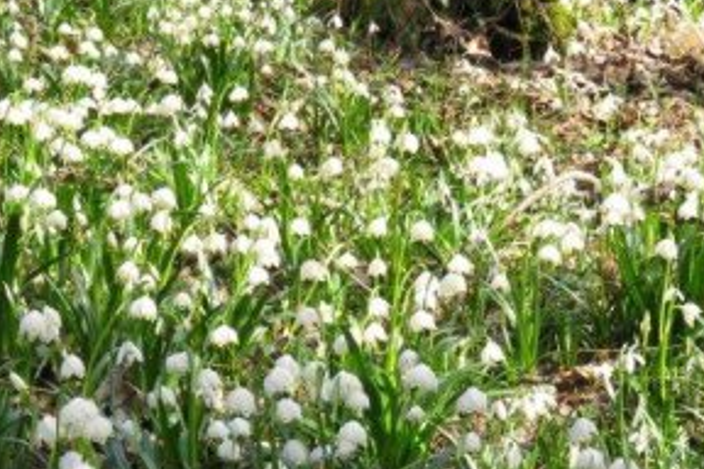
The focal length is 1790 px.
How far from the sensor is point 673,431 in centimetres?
424

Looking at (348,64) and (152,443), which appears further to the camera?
(348,64)

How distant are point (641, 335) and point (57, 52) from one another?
2.81m

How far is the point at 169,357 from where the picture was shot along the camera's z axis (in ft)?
13.0

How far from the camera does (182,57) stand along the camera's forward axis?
7.35 metres

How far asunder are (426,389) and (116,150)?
188 centimetres

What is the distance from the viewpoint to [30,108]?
5844mm

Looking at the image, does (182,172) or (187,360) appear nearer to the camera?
(187,360)

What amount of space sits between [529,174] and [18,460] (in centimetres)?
298

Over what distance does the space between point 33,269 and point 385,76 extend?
3.09 m

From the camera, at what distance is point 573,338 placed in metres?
5.12

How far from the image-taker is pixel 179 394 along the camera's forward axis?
4.01 meters

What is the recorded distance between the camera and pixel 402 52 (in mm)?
8244

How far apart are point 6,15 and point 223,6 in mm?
1087

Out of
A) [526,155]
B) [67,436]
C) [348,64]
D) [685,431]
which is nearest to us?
[67,436]

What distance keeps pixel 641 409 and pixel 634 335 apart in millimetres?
1081

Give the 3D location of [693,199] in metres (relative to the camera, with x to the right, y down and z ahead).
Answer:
(0.98, -0.10, 5.13)

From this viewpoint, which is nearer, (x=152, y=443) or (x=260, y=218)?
(x=152, y=443)

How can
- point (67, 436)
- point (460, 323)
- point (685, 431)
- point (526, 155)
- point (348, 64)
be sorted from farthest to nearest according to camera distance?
point (348, 64) → point (526, 155) → point (460, 323) → point (685, 431) → point (67, 436)

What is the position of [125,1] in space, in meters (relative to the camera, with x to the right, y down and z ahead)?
(-1.01, -1.05, 8.14)

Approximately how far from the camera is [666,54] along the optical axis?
8104 mm

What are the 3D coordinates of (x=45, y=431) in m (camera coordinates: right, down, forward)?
(-0.59, 0.38, 3.47)

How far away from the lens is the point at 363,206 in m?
5.75
